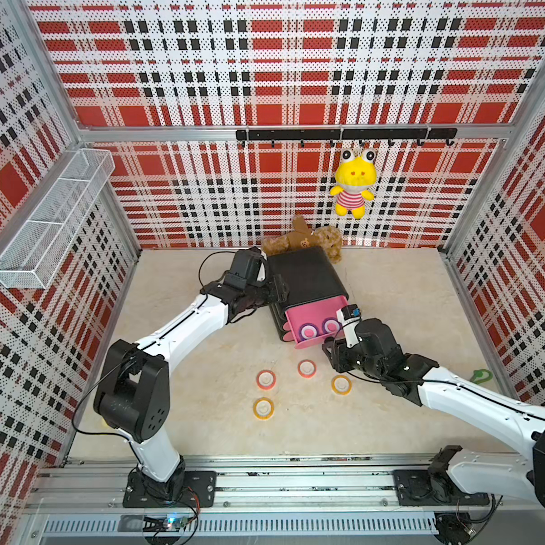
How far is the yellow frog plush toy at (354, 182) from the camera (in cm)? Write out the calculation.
Opposite edges: (335, 180), (373, 185)
True size ≈ 10.8 cm
Apparent size = √((373 − 335)² + (185 − 180)²) = 38 px
Focal length ≈ 330 px
Depth = focal length × true size / apparent size = 330 × 10.8 / 38 = 93.8 cm
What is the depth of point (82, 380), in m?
0.950
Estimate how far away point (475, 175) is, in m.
1.046
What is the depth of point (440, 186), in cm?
108.6
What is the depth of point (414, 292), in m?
1.113
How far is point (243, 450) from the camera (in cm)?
80.8
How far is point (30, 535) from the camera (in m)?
0.700
